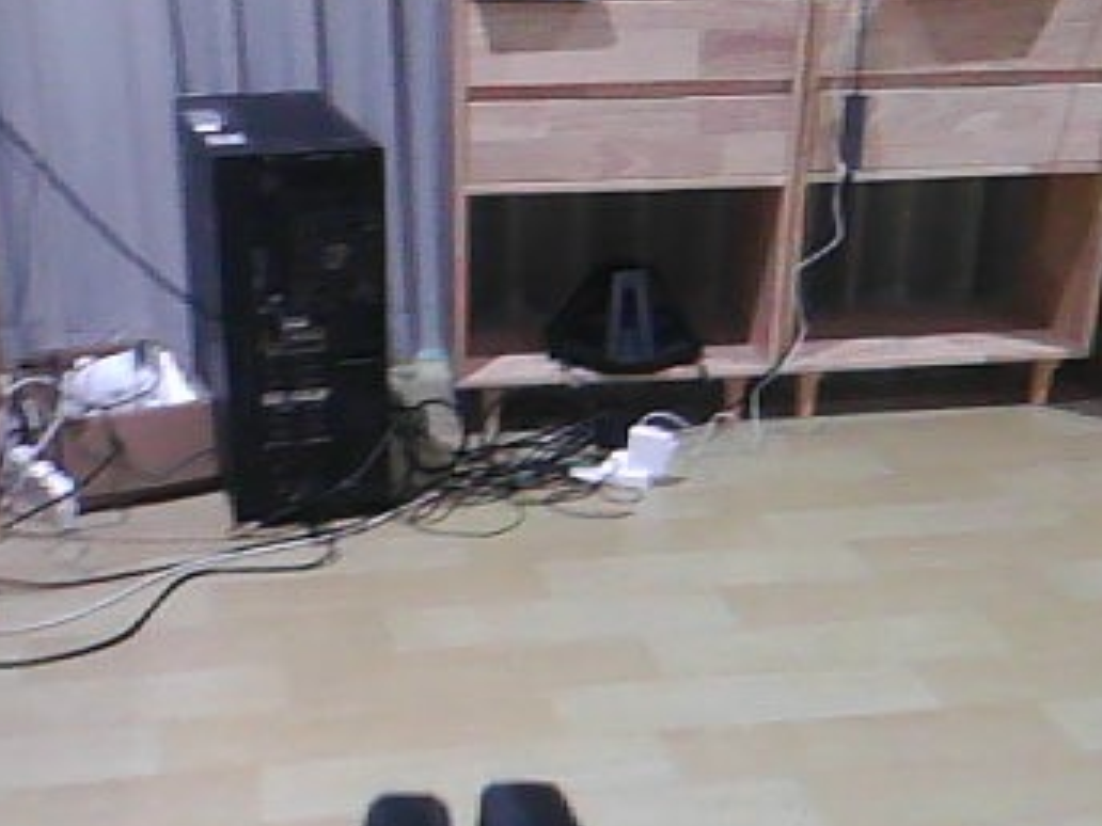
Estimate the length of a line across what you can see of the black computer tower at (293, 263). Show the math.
Real span: about 71.3 cm
Opposite edges: (272, 89), (324, 518)
Apparent span = sqrt((324 - 272)^2 + (518 - 89)^2) = 432 px
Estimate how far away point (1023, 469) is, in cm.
267.2
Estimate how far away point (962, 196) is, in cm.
309.3
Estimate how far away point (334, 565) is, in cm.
233.0
